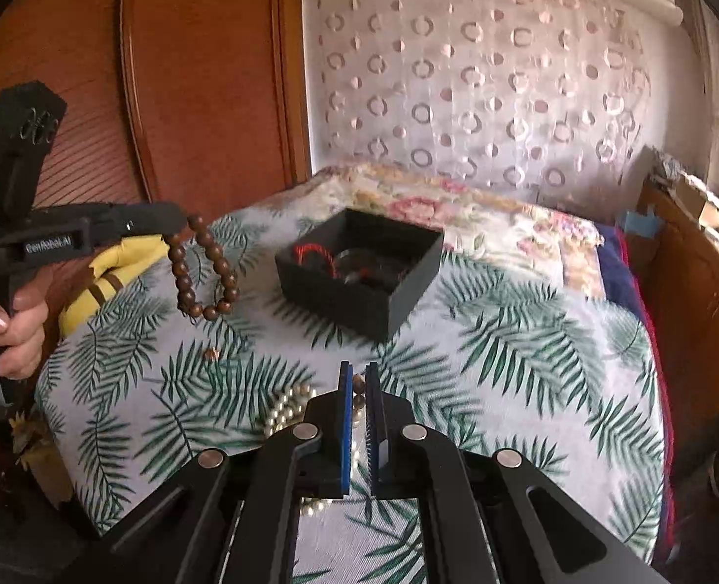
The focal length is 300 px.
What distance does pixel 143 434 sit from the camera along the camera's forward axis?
19.4 centimetres

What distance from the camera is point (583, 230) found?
1010 millimetres

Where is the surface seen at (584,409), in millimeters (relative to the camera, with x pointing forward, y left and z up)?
(196, -196, -101)

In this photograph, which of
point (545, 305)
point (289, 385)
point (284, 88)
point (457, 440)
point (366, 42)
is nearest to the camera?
point (457, 440)

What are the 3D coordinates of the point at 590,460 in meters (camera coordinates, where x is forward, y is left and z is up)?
(0.160, -0.184, -0.132)

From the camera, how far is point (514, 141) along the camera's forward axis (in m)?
1.57

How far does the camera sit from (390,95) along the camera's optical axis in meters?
1.74

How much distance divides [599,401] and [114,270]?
0.86m

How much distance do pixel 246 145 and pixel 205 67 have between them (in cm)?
39.1

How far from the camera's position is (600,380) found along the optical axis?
0.21 metres

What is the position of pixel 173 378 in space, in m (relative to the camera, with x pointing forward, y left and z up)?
(0.242, 0.177, -0.082)

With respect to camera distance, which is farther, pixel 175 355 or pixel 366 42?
pixel 366 42

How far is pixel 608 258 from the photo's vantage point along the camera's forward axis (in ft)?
2.83

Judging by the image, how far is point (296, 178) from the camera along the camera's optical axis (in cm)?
141.2

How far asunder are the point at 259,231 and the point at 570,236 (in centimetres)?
113.9

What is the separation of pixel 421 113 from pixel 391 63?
0.41m

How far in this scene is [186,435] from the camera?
0.20 meters

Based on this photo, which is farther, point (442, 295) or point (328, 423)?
point (442, 295)

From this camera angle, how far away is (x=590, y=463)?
0.16 metres

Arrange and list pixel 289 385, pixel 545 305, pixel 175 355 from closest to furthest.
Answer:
1. pixel 289 385
2. pixel 175 355
3. pixel 545 305

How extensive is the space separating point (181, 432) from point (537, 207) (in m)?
1.43

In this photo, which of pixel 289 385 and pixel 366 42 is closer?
pixel 289 385

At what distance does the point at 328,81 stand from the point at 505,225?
170.1cm
